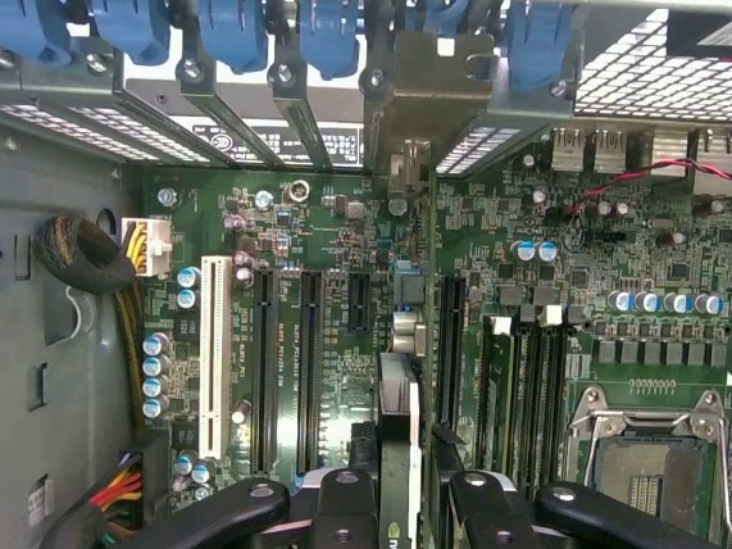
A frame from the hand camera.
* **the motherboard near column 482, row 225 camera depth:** 223 millimeters
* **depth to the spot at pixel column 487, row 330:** 224 millimeters
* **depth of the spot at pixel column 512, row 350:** 222 millimeters
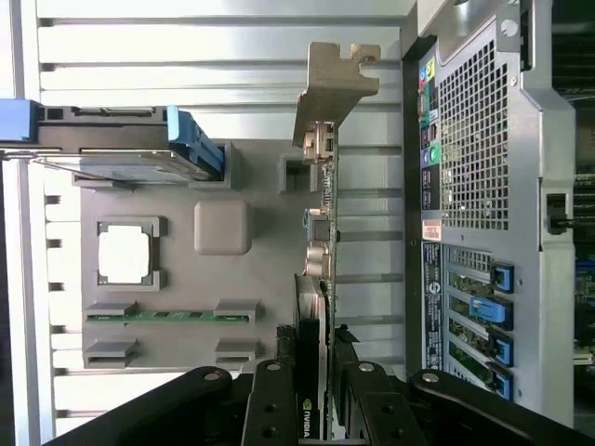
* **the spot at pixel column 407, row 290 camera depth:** 332 millimeters
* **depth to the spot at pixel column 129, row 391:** 340 millimeters
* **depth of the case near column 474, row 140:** 237 millimeters
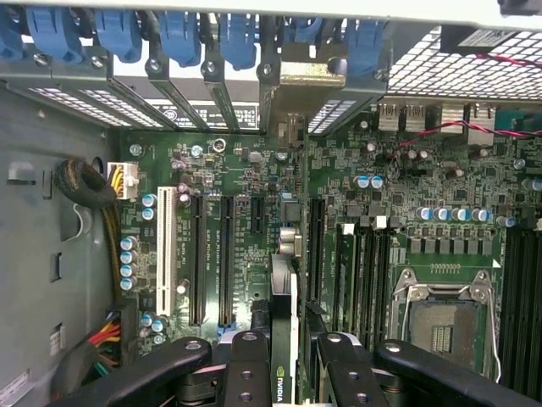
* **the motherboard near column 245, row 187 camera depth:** 232 millimeters
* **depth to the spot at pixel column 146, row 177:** 229 millimeters
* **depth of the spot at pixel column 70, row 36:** 109 millimeters
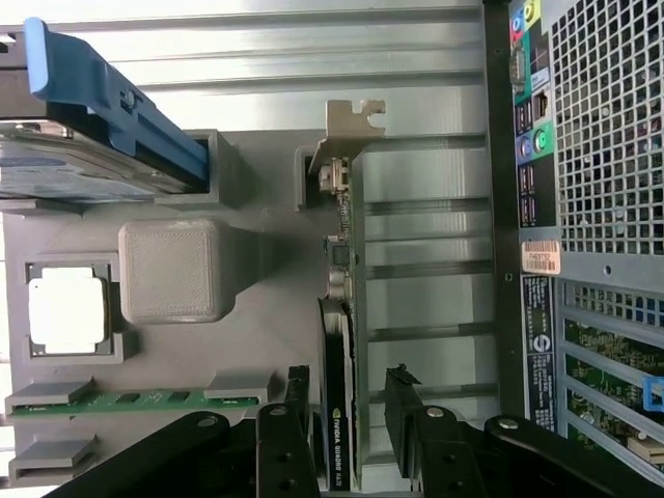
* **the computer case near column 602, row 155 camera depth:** 168 millimeters
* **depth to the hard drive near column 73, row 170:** 147 millimeters
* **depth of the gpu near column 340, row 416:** 176 millimeters
